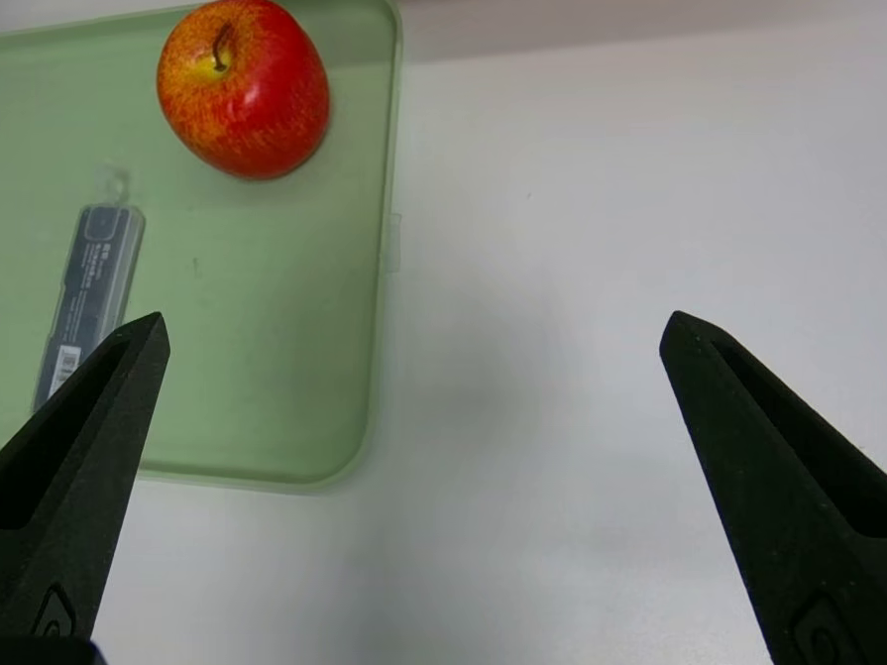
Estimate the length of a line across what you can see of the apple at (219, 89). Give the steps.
Physical size: about 8.0 cm
Edge pixels: (158, 89), (328, 89)
Size in pixels = 328 - 158 = 170 px
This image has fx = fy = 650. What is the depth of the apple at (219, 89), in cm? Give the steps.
Depth = focal length * physical size / size in pixels = 650 * 8.0 / 170 = 30.6 cm
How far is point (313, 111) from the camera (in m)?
0.31
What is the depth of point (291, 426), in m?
0.32
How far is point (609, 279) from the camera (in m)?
0.29
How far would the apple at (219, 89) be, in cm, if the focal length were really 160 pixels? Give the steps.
Depth = focal length * physical size / size in pixels = 160 * 8.0 / 170 = 7.5 cm
